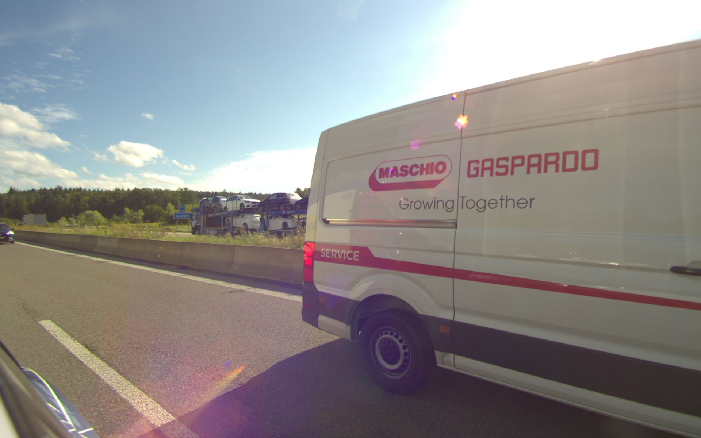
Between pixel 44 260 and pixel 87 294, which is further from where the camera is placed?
pixel 44 260

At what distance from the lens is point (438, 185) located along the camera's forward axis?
2.97 metres

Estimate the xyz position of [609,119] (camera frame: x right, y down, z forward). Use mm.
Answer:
(1641, -594, 2262)

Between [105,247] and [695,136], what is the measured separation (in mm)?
22802

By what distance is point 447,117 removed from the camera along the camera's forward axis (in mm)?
2972

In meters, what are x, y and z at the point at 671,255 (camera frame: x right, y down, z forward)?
(1.79, 0.20, 2.00)

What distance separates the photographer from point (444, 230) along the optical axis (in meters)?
2.89

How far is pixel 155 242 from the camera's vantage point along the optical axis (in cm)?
1530

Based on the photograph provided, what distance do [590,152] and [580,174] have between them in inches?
5.8

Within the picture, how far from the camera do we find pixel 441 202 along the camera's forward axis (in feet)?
9.64

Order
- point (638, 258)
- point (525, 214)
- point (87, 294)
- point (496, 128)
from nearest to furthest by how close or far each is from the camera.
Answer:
point (638, 258), point (525, 214), point (496, 128), point (87, 294)

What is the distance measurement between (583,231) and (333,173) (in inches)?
88.9

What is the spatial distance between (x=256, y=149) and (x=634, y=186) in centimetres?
395

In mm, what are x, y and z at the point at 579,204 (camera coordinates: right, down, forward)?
(1491, -81, 2319)

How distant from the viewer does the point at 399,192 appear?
126 inches

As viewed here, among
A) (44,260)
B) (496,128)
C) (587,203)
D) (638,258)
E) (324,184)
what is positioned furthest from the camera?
(44,260)

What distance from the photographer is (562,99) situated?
245cm

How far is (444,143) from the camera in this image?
298 cm

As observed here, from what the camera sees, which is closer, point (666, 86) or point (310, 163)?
point (666, 86)

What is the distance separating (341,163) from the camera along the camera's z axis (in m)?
3.69

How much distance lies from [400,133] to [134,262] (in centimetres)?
1505

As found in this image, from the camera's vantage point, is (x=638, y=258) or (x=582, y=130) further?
(x=582, y=130)

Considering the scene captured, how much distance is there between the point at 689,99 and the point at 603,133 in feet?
1.36
